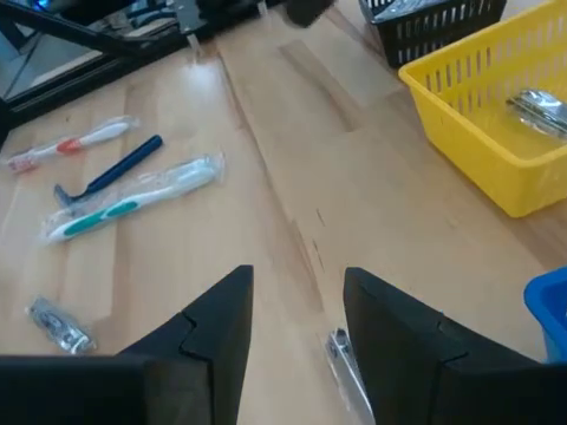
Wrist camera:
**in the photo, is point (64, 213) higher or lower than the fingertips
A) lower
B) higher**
B) higher

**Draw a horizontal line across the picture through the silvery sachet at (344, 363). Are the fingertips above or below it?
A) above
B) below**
A) above

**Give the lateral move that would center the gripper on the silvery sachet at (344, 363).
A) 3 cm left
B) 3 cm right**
B) 3 cm right

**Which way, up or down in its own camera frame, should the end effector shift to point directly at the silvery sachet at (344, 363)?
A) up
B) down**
B) down

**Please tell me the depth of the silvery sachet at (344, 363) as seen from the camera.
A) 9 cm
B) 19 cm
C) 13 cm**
B) 19 cm

